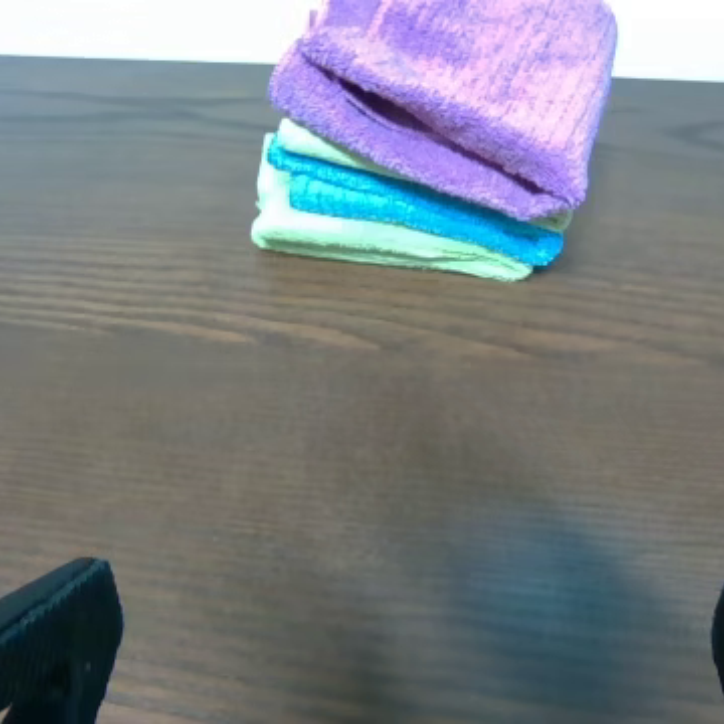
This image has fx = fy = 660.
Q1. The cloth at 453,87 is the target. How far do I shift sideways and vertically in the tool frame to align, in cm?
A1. Move 2.0 cm right and 5.4 cm up.

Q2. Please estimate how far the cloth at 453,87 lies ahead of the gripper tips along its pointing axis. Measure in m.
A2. Approximately 0.261 m.

